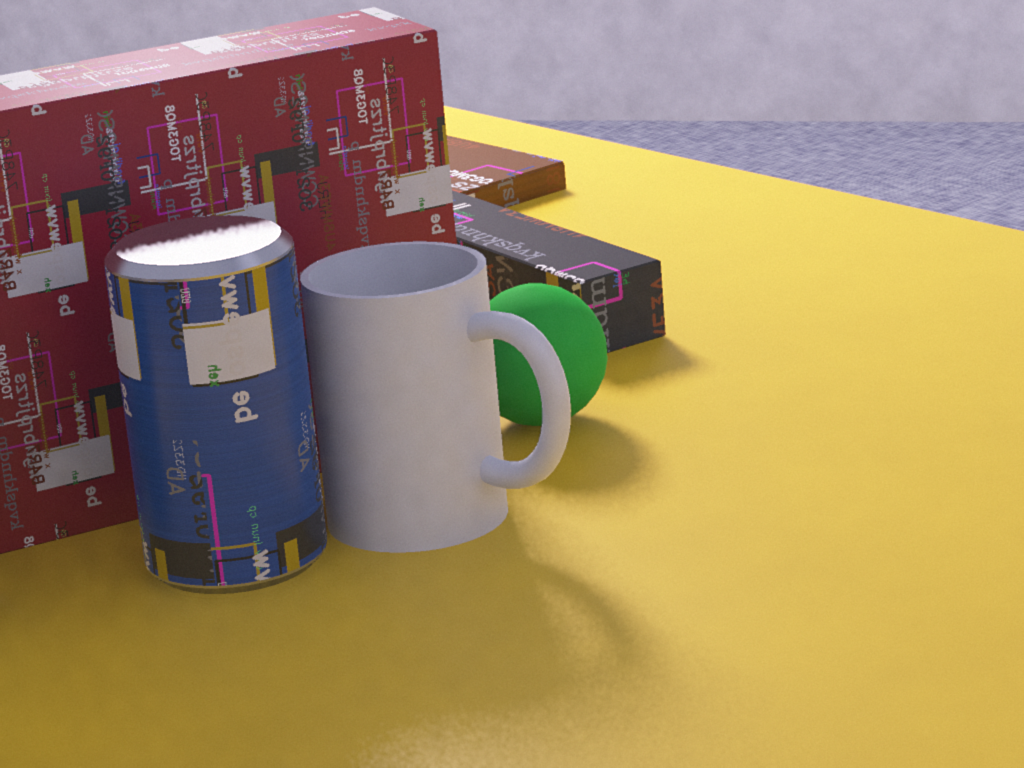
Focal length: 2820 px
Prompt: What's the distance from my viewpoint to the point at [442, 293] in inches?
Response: 39.0

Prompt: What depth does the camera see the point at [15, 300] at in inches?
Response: 40.2

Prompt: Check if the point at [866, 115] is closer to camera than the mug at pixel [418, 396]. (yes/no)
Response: No

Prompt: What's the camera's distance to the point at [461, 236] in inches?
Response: 49.8

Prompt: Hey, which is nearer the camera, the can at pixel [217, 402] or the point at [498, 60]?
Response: can at pixel [217, 402]

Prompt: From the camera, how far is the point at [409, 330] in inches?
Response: 38.9

